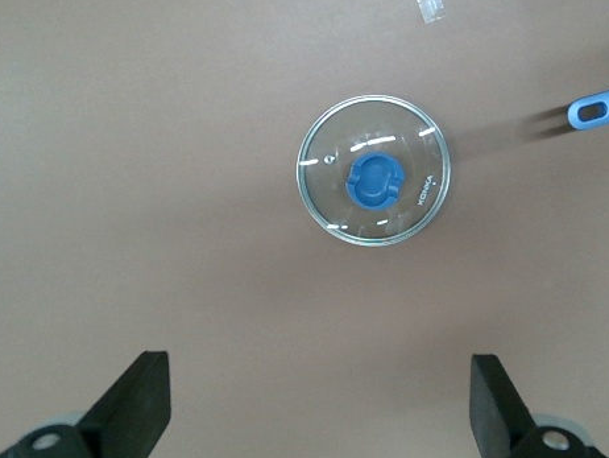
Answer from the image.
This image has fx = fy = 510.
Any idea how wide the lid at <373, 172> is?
16.8cm
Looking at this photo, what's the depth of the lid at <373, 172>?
51.5cm
